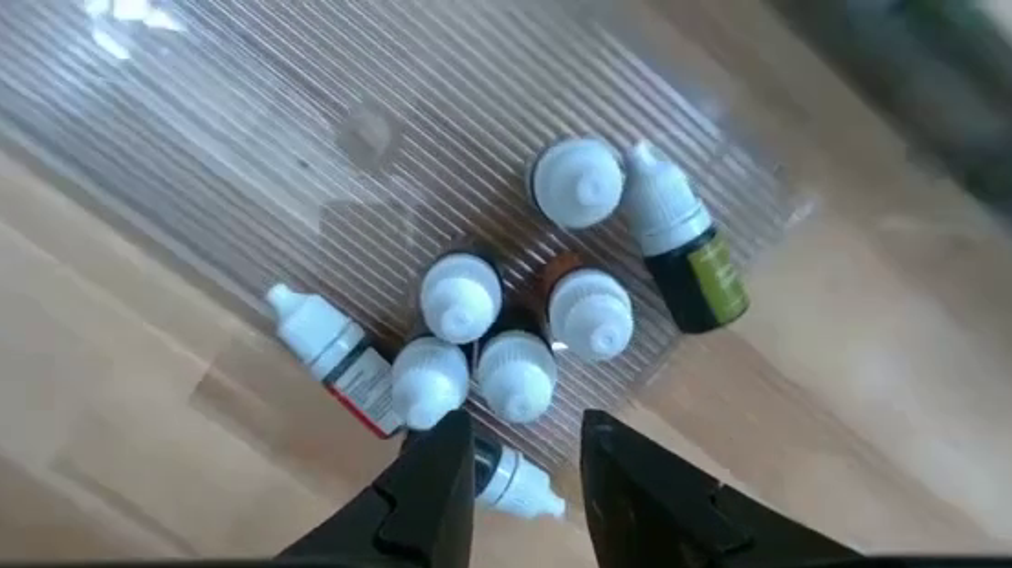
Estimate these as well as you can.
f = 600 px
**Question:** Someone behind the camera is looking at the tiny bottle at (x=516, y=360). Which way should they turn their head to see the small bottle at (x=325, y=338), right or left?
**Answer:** left

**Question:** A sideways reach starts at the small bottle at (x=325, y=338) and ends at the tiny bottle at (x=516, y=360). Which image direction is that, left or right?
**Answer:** right

